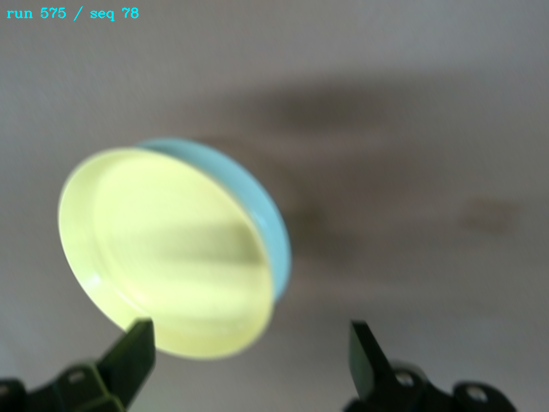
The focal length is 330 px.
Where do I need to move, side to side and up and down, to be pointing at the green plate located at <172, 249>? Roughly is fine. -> 7 cm left, then 1 cm up
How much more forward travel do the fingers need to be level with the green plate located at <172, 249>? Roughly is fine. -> 10 cm
